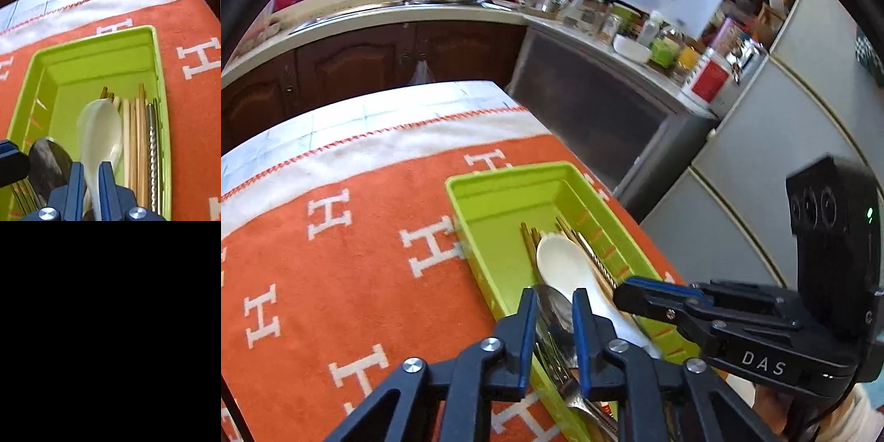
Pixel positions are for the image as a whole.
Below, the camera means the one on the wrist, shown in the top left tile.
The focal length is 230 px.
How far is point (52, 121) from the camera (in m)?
0.22
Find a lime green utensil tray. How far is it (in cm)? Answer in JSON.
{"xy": [88, 42], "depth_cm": 20.0}
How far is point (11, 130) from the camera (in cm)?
17.1
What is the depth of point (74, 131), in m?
0.20
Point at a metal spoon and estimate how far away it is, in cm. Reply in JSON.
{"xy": [49, 161], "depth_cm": 15.5}
